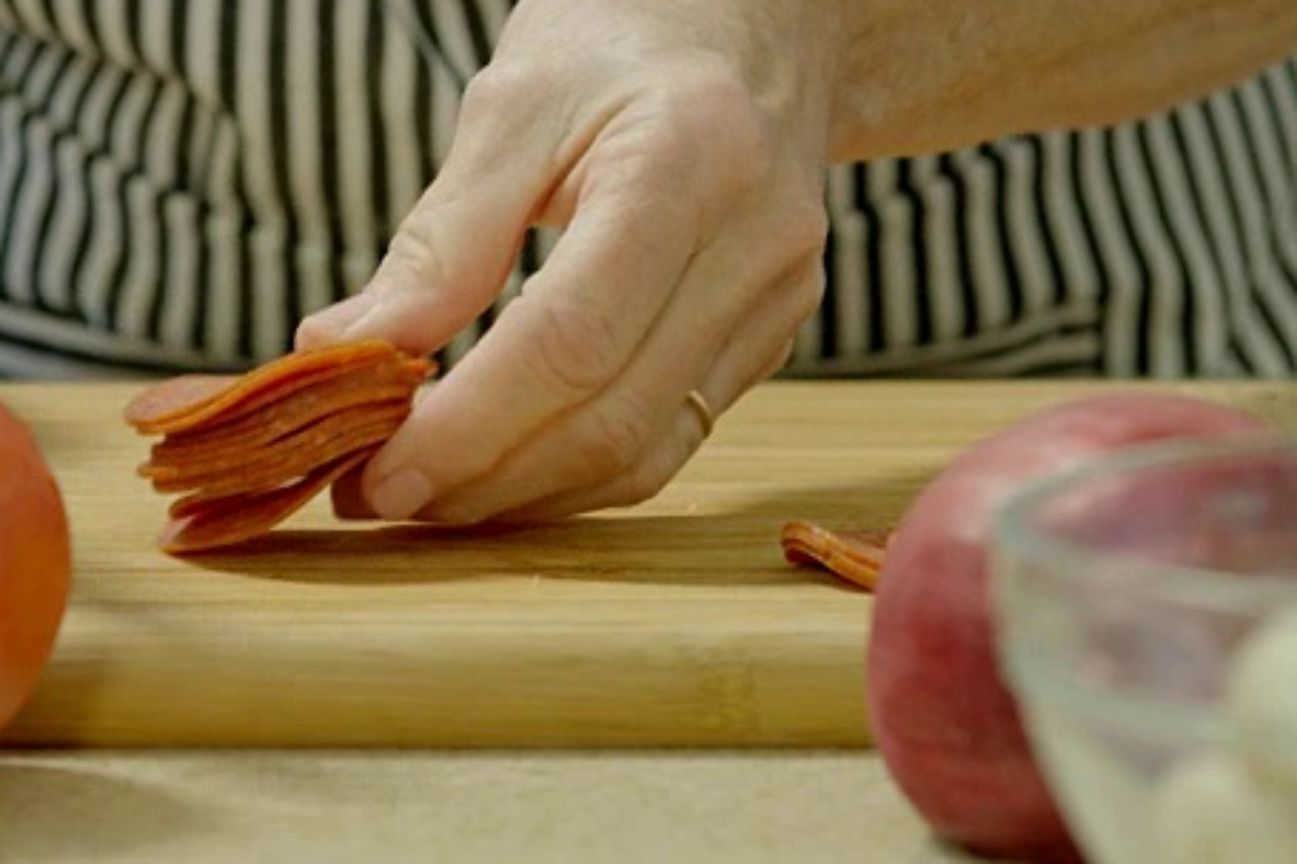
Q1. What distance separates the wooden cutting board from the camera? In centimeters, please. Leave out the unit.
A1. 95.1

